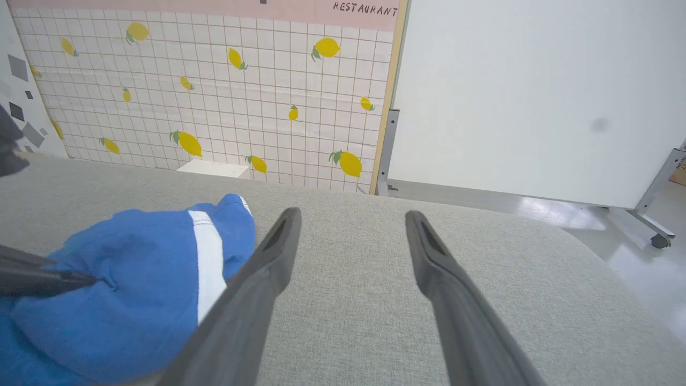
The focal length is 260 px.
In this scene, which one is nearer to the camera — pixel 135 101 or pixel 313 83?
pixel 313 83

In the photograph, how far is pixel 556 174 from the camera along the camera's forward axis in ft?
3.46

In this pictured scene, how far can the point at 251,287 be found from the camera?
0.233 ft

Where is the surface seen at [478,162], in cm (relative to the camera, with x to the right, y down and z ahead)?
(55.1, -11.9, 106.6)

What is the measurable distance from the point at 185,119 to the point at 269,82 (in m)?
0.34

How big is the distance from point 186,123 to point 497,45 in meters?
1.10

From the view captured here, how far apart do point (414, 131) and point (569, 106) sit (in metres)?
0.55

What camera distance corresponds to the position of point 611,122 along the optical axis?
36.89 inches

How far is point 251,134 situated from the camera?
3.035ft

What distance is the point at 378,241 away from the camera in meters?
0.33

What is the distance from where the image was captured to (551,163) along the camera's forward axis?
1.03 metres

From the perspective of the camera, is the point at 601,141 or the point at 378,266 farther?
the point at 601,141

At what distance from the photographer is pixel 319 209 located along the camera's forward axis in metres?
0.38

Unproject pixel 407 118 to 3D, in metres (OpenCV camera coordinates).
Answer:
(0.247, -0.280, 1.013)

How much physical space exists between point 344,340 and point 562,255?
32.7cm

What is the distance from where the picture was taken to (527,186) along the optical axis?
3.592 ft

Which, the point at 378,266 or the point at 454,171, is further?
the point at 454,171
